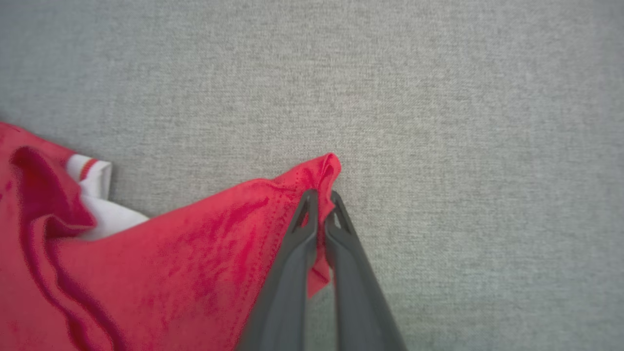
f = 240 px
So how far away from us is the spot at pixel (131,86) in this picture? Approximately 0.120 meters.
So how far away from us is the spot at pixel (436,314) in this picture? Approximately 0.102 meters.
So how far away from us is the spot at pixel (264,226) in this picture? Approximately 0.100 meters.
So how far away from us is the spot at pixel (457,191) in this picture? Approximately 0.109 meters.
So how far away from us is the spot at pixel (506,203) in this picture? Approximately 0.108 meters.
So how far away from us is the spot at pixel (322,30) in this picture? Approximately 0.125 meters.
